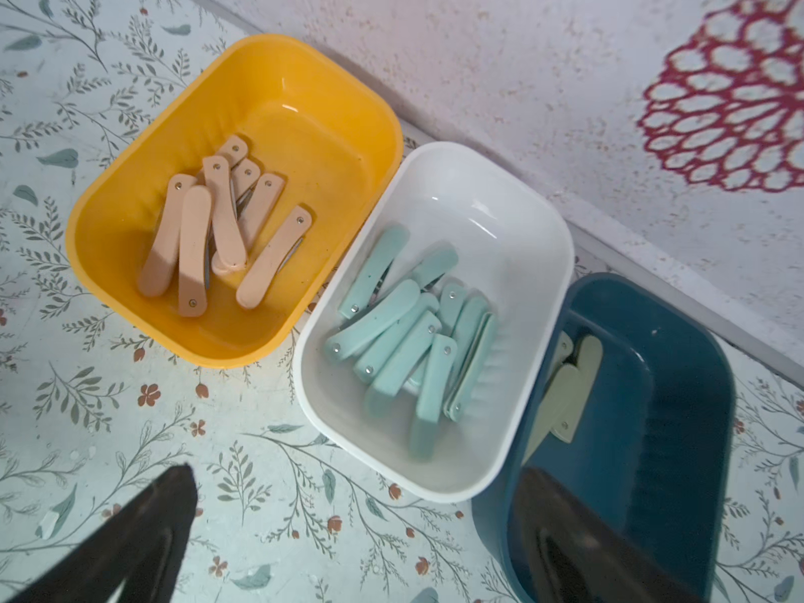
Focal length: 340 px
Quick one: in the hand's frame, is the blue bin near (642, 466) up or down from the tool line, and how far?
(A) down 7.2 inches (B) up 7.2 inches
A
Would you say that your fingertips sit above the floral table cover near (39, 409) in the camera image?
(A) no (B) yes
A
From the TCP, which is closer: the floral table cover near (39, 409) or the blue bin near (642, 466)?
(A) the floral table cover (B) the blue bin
A
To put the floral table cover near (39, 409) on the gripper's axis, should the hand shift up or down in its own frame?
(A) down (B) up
A
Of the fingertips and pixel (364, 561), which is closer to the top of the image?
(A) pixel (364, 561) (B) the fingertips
B
